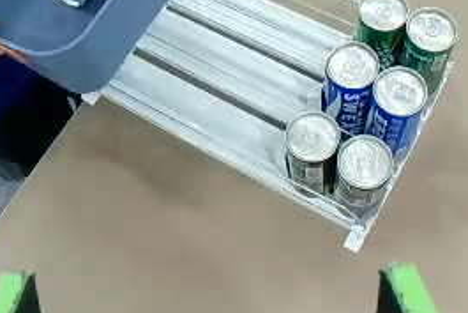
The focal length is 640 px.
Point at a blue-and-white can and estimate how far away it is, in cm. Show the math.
Pixel: (398, 87)
Opposite edges: (371, 104), (421, 118)
Size in pixels = sqrt((421 - 371)^2 + (118 - 104)^2) = 52 px
Real size ≈ 4.9 cm
Distance = focal length * real size / size in pixels = 640 * 4.9 / 52 = 60.3 cm
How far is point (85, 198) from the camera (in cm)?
72.3
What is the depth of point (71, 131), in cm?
76.3
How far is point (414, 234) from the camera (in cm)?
65.2
